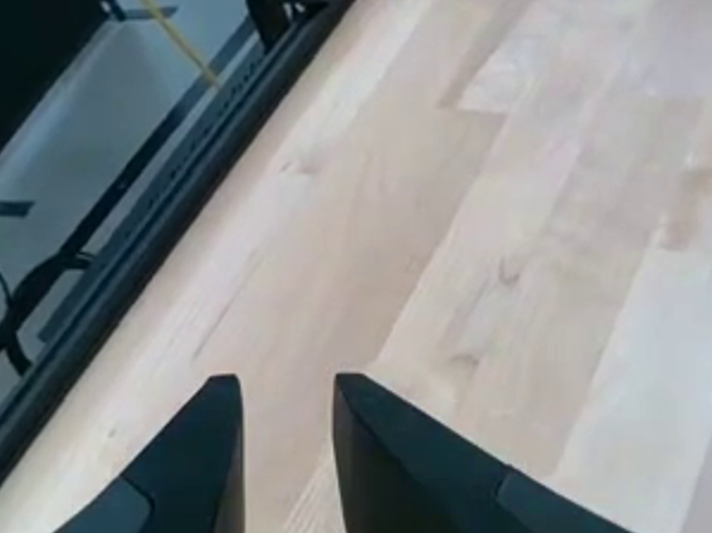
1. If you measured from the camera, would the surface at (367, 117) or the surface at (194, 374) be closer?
The surface at (194, 374)
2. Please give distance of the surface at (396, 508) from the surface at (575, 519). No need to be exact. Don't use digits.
Two centimetres
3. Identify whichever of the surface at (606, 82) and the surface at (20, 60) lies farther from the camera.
The surface at (20, 60)
